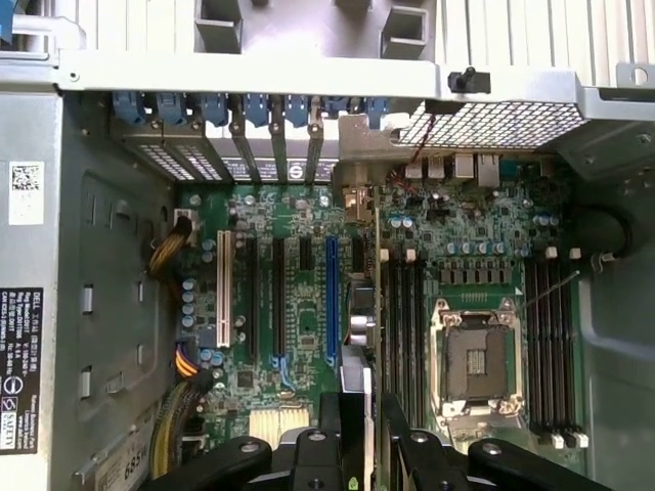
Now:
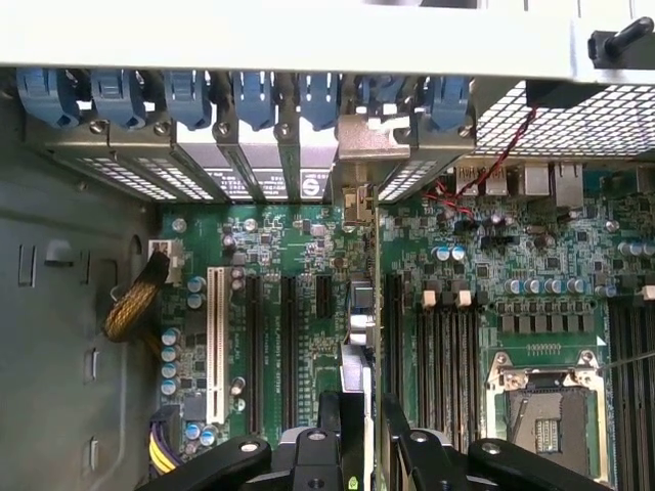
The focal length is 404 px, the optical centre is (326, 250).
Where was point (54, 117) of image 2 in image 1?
[132, 118]
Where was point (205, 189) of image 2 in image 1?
[217, 172]
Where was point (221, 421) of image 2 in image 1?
[228, 346]
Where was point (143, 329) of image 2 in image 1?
[169, 276]
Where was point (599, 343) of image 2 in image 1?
[517, 292]
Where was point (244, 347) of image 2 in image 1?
[244, 293]
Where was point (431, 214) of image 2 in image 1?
[388, 193]
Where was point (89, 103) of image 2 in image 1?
[150, 110]
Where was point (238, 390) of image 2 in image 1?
[241, 323]
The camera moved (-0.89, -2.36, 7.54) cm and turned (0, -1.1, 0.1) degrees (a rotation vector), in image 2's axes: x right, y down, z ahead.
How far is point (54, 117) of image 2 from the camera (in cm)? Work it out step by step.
In image 1: (132, 118)
Lens distortion: small
With the camera's turn undone = (132, 118) rotated by (0, 1.1, -0.1) degrees = (141, 120)
Parallax in x = 141 - 54 = 87 px
Pixels from centre = 141 - 326 = -185 px
Depth = (focal length * move right - pixels from centre * move ahead) / parallax = (404 * (-0.89) - (-185) * 7.54) / 87 = (-359.56 - (-1394.9)) / 87 = 1035.34 / 87 = 11.9 cm
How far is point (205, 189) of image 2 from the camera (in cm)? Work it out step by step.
In image 1: (217, 172)
Lens distortion: small
With the camera's turn undone = (217, 172) rotated by (0, 1.1, -0.1) degrees = (225, 173)
Parallax in x = 225 - 205 = 20 px
Pixels from centre = 225 - 326 = -101 px
Depth = (focal length * move right - pixels from centre * move ahead) / parallax = (404 * (-0.89) - (-101) * 7.54) / 20 = (-359.56 - (-761.54)) / 20 = 401.98 / 20 = 20.1 cm
